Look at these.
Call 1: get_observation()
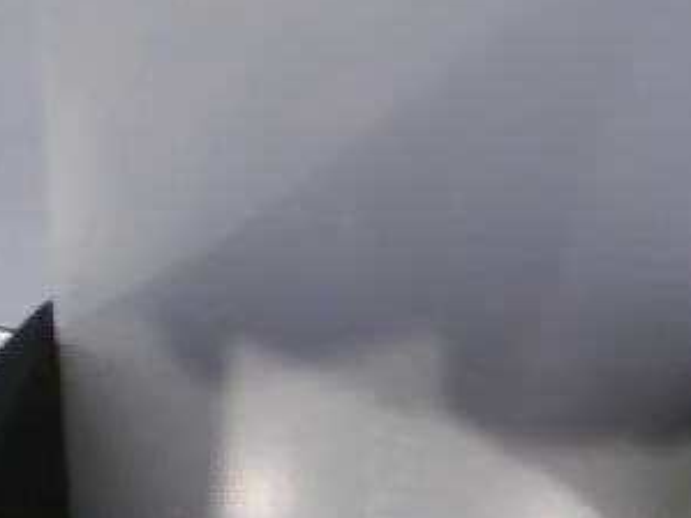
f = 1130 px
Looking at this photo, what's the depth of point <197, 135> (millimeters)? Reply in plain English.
100 mm, roughly.
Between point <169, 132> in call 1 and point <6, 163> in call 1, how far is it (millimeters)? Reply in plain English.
I get 164 mm.
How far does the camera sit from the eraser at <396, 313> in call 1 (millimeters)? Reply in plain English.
Its depth is about 103 mm.
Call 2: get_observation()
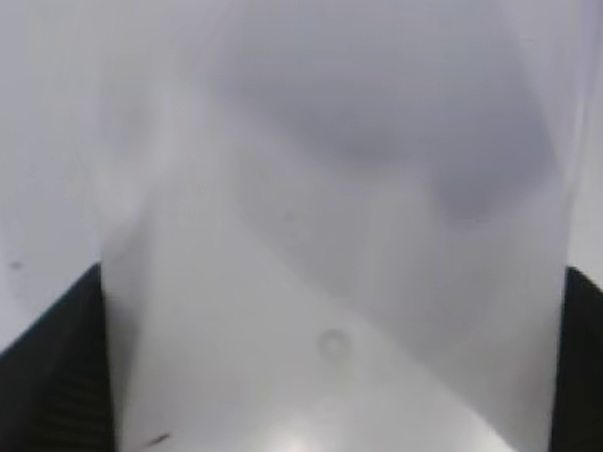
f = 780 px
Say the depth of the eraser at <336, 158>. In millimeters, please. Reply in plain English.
That's 99 mm.
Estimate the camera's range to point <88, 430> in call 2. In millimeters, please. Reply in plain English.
I'd estimate 102 mm.
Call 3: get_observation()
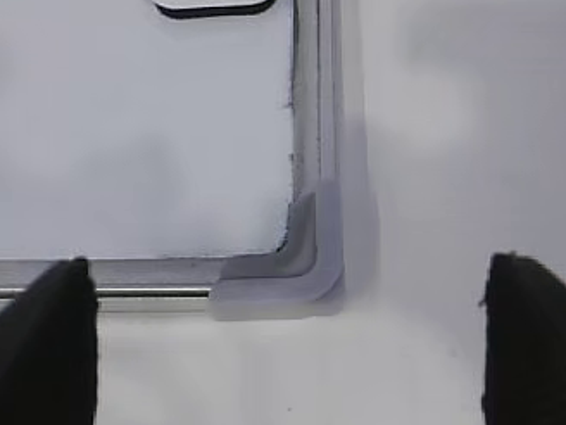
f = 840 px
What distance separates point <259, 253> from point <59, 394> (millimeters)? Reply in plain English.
Best guess: 200 mm.
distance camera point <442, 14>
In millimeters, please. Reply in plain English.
Point <442, 14> sits about 351 mm away.
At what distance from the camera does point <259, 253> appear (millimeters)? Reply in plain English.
Maybe 305 mm.
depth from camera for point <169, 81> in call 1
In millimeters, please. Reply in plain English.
About 99 mm.
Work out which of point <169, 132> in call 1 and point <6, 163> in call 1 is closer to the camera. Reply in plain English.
Point <169, 132> in call 1 is in front.
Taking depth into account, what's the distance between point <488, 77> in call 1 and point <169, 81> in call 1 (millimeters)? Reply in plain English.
Straight line: 28 mm.
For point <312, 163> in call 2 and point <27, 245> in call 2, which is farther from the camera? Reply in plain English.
Point <27, 245> in call 2 is further away.
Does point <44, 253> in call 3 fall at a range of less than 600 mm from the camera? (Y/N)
Y
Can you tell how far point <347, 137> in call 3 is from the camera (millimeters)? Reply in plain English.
Maybe 327 mm.
